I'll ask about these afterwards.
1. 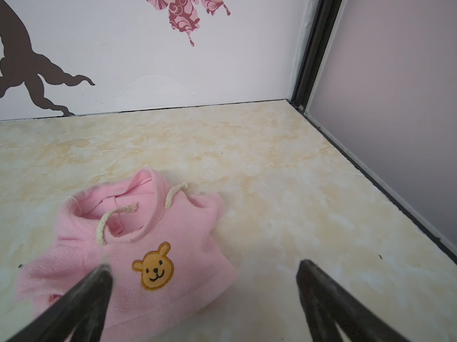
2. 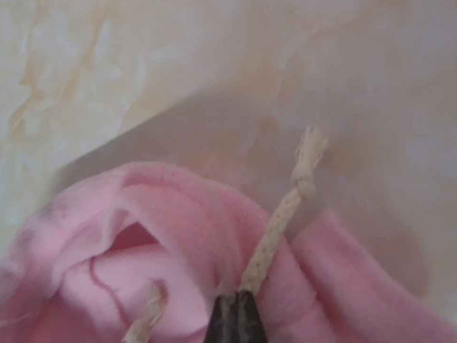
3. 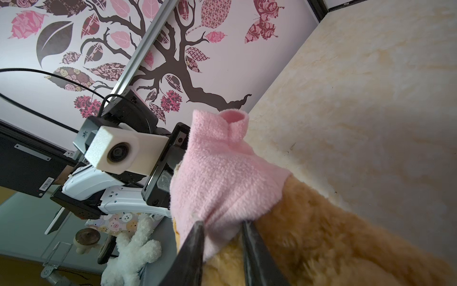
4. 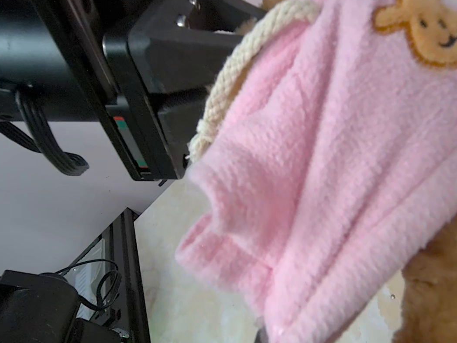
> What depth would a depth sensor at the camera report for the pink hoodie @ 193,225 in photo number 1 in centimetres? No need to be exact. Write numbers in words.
twenty-one centimetres
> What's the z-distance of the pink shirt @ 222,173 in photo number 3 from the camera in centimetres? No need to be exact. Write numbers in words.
ten centimetres
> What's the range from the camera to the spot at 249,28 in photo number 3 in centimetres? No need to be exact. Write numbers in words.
sixty-two centimetres
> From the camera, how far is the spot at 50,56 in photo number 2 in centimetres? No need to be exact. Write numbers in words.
fifteen centimetres
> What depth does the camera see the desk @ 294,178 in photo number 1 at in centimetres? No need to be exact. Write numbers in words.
twenty-nine centimetres
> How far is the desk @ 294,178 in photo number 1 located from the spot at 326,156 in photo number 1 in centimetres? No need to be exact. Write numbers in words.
eight centimetres
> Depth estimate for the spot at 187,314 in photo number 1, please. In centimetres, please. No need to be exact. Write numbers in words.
sixteen centimetres
